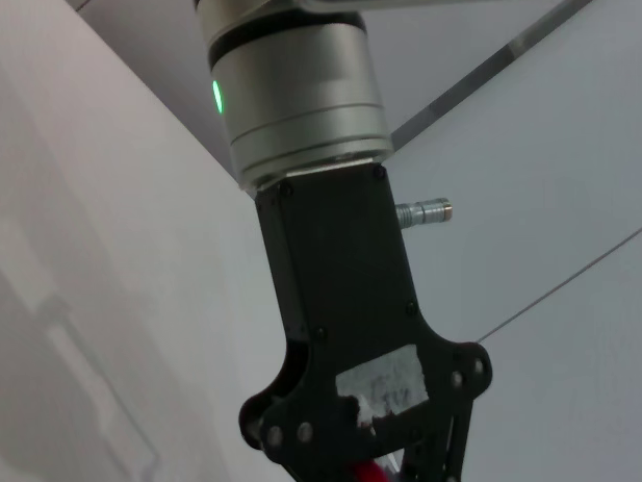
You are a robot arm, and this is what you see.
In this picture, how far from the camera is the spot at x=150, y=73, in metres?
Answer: 0.837
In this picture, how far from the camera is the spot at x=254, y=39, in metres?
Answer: 0.207
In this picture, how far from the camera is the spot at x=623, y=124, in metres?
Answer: 0.805
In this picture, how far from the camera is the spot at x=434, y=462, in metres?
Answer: 0.217
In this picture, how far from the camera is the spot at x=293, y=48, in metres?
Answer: 0.205
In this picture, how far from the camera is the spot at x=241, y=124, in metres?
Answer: 0.213
